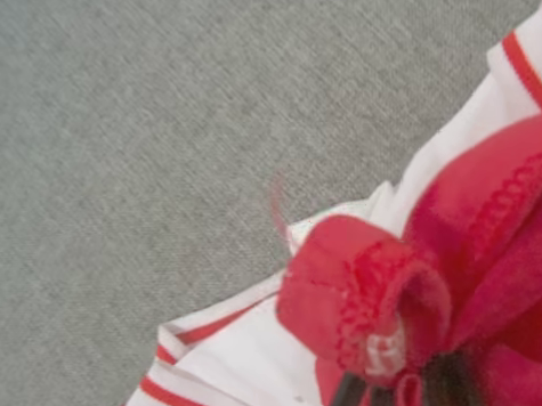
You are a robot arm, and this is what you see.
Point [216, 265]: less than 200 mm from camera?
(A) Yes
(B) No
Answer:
(A) Yes
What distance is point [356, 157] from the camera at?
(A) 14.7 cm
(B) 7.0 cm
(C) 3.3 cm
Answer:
(A) 14.7 cm
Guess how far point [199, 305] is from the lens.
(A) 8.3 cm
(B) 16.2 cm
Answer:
(B) 16.2 cm
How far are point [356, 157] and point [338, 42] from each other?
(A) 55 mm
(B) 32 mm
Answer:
(B) 32 mm
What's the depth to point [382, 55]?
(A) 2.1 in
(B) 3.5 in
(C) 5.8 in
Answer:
(C) 5.8 in
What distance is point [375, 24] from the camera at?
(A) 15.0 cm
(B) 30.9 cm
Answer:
(A) 15.0 cm
